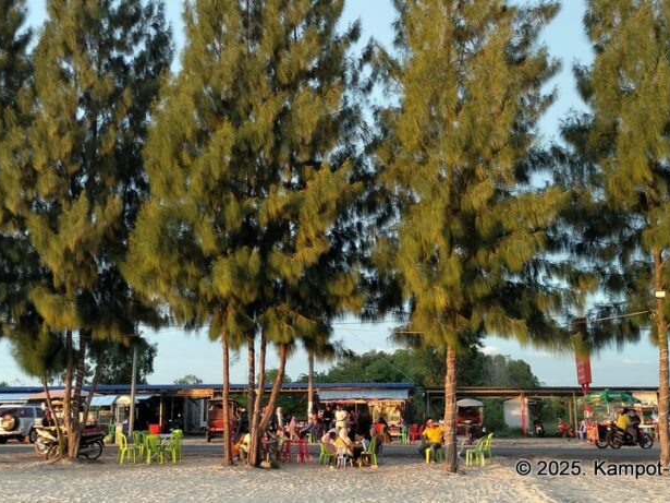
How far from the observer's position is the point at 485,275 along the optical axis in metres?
16.9

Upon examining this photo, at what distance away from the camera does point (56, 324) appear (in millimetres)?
17628

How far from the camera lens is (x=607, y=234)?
18.7 meters

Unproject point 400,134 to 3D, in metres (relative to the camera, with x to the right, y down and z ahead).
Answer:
(1.32, -2.37, 17.67)

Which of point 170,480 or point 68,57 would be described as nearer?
point 170,480

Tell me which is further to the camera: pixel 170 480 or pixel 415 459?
pixel 415 459

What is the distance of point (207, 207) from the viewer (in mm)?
17328

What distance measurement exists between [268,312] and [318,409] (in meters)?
19.2

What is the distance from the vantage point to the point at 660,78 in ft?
57.5

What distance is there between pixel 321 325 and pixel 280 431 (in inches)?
290

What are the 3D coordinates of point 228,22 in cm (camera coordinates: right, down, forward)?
(-231, -496, 1854)

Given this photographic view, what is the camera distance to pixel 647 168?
17470 mm

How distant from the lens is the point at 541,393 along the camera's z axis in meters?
39.3

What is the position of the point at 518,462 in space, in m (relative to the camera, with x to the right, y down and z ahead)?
(4.13, 4.77, 19.86)

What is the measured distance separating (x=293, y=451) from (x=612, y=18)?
13924 mm

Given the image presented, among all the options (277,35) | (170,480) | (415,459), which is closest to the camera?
(170,480)

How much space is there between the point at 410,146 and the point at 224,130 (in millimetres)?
3761

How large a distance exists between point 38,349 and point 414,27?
35.9ft

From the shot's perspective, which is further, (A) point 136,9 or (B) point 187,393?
(B) point 187,393

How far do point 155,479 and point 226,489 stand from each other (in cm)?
230

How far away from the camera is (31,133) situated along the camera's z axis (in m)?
18.7

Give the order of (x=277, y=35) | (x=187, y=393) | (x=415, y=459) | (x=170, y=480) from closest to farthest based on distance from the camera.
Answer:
(x=170, y=480), (x=277, y=35), (x=415, y=459), (x=187, y=393)

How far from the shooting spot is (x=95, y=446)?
22.0 m
